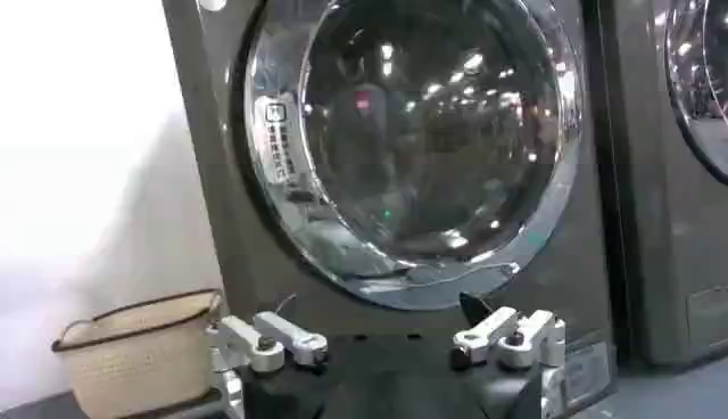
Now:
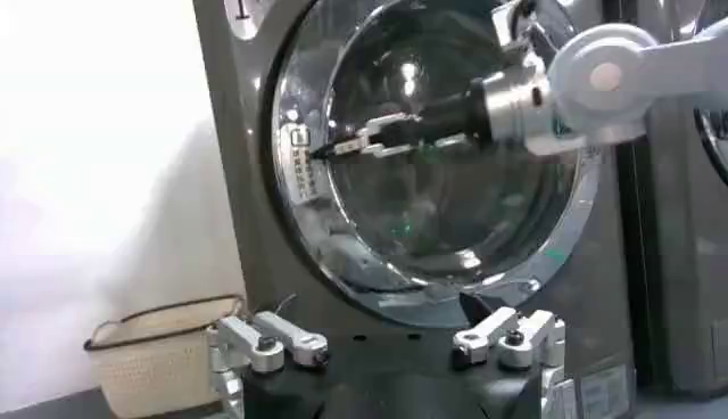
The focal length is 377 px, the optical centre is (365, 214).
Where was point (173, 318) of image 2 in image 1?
[149, 314]
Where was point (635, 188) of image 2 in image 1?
[613, 169]
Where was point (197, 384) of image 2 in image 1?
[175, 381]
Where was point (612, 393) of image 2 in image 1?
[594, 370]
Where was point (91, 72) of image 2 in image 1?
[50, 57]
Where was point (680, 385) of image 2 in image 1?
[658, 358]
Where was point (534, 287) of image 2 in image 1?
[514, 269]
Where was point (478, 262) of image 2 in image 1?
[464, 241]
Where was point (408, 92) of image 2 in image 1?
[387, 72]
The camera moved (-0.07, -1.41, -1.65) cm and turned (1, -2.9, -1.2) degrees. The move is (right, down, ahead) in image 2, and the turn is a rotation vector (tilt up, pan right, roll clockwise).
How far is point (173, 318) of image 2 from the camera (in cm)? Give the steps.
Match in image 1: (149, 314)
Lens distortion: small
With the camera's turn undone = (149, 314) rotated by (-1, 2.9, 1.2) degrees = (171, 314)
Shift in y = 314 − 318 = -4 px, too small to triangulate
Depth by eye ≈ 109.3 cm
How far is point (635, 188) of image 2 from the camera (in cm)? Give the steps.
Match in image 1: (613, 169)
Lens distortion: small
With the camera's turn undone = (613, 169) rotated by (-1, 2.9, 1.2) degrees = (642, 180)
Shift in y = 180 − 188 = -8 px, too small to triangulate
Depth by eye ≈ 74.0 cm
